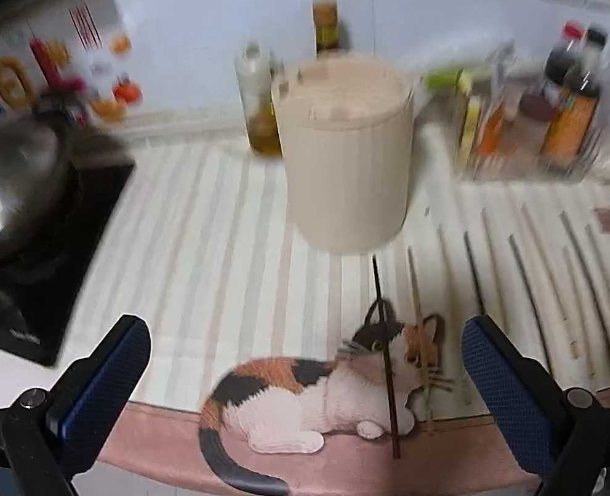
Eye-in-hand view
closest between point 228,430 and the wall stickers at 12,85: Point 228,430.
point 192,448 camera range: 35.8cm.
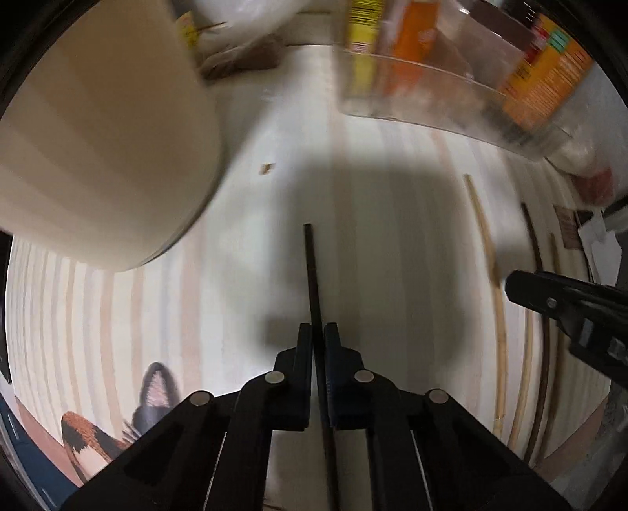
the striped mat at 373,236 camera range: 13.8cm.
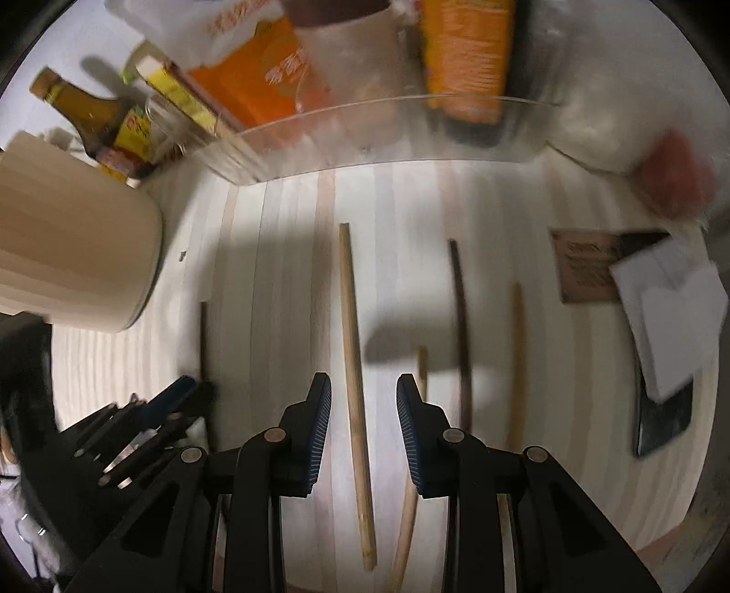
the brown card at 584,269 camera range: 13.9cm.
